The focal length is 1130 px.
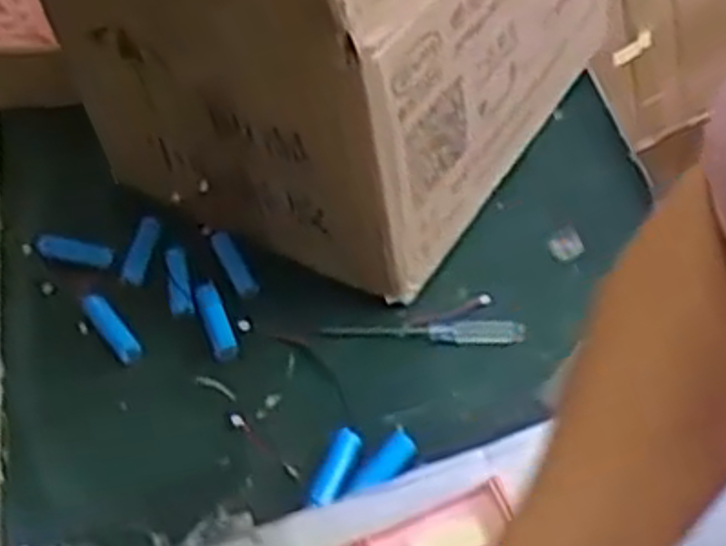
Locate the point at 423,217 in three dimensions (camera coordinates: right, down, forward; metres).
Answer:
(0.034, -0.031, 0.632)

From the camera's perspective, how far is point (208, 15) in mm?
616

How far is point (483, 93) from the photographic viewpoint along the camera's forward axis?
2.091 ft

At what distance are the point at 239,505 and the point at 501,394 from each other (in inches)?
6.18

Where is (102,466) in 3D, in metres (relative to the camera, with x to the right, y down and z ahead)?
(-0.141, 0.105, 0.615)

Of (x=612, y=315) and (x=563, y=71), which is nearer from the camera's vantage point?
(x=612, y=315)

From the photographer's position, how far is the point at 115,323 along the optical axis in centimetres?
66.5

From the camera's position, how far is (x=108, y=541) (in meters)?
0.581

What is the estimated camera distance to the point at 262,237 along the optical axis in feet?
2.209

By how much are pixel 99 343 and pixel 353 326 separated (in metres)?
0.151

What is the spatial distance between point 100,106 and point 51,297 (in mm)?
118

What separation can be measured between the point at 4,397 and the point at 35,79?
0.800 ft

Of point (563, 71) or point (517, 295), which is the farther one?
point (563, 71)

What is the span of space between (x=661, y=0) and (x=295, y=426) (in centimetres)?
75.7

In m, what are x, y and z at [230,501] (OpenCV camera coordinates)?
(-0.068, 0.118, 0.582)

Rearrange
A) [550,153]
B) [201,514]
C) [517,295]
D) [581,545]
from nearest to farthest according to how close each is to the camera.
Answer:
[581,545]
[201,514]
[517,295]
[550,153]

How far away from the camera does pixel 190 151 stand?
656mm

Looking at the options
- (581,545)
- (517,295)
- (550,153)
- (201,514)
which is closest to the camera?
(581,545)

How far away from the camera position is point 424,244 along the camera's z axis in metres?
0.642

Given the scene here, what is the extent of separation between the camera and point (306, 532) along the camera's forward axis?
55.1 centimetres

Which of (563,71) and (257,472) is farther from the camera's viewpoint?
(563,71)

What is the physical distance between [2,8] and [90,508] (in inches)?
16.59

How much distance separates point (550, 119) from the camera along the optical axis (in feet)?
2.419
